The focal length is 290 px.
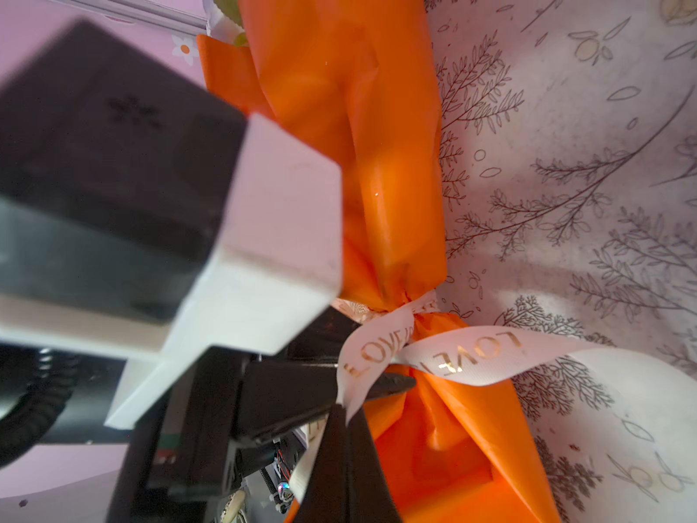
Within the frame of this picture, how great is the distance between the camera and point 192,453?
8.6 centimetres

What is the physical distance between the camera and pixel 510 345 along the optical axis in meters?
0.11

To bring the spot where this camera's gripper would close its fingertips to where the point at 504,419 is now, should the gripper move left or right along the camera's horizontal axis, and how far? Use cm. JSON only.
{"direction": "right", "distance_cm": 6.6}

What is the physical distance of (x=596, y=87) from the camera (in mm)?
116

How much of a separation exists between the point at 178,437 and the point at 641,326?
16.7 centimetres

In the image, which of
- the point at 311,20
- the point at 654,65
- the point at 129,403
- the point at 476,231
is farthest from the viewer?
the point at 476,231

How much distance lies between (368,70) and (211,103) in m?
0.10

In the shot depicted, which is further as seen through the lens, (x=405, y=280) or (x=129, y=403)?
(x=405, y=280)

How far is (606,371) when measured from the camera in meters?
0.12

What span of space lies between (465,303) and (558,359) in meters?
0.05

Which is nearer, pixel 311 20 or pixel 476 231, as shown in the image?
pixel 311 20

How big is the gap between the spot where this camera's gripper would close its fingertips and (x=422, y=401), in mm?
61

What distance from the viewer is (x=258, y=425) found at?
0.10m

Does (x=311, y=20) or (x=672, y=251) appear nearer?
(x=672, y=251)

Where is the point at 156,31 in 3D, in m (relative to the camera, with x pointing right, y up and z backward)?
(-0.429, 0.480, -0.641)

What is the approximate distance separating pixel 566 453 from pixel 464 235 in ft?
0.36

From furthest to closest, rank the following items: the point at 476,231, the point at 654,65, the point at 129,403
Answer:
the point at 476,231, the point at 654,65, the point at 129,403

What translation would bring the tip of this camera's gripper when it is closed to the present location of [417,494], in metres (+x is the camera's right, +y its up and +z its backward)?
(0.030, -0.044, -0.031)

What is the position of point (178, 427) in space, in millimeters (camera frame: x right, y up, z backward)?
(-50, -46, -88)

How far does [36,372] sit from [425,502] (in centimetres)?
14.7

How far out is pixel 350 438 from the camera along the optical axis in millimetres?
78

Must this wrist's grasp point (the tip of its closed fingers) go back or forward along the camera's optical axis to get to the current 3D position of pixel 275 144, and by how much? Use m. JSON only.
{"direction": "back", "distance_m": 0.049}

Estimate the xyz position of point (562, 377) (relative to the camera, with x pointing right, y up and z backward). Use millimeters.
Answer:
(100, -51, -139)

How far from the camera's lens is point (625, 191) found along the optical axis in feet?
0.37

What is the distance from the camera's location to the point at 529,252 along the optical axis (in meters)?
0.14

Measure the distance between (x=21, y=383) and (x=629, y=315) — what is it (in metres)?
0.21

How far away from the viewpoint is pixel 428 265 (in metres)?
0.15
